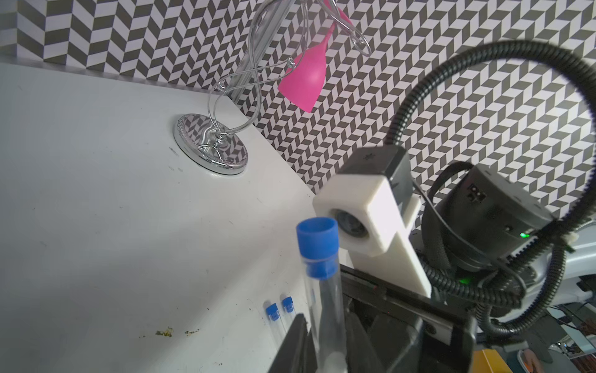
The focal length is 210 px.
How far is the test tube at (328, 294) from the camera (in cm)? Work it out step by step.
Physical size: about 1.3 cm
Endpoints: (306, 296), (341, 294)
Apparent size = sqrt((341 - 306)^2 + (296 - 294)^2) = 35 px
Depth = focal length * physical size / apparent size = 210 * 1.3 / 35 = 7.8 cm
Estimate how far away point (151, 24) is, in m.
0.372
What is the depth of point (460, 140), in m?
0.552
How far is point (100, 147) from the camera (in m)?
0.288
